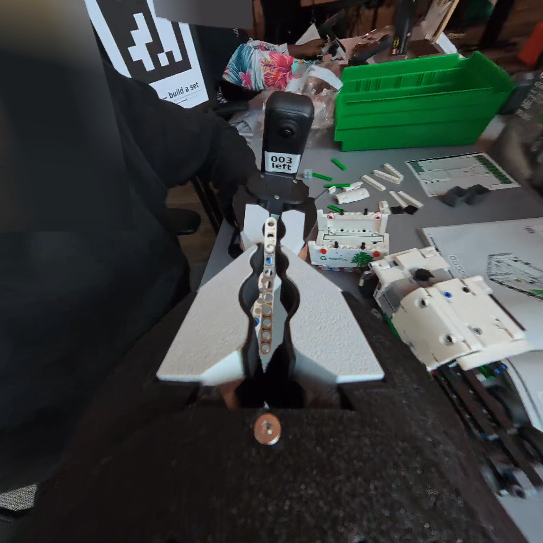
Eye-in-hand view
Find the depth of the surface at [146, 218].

That's 14.0 in.

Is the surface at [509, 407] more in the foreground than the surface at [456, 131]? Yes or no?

yes

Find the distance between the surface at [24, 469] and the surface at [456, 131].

They're about 32.0 in apart.

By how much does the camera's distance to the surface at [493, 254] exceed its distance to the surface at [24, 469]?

3.1 in behind.

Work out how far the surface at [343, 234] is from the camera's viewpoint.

About 14.1 in from the camera.

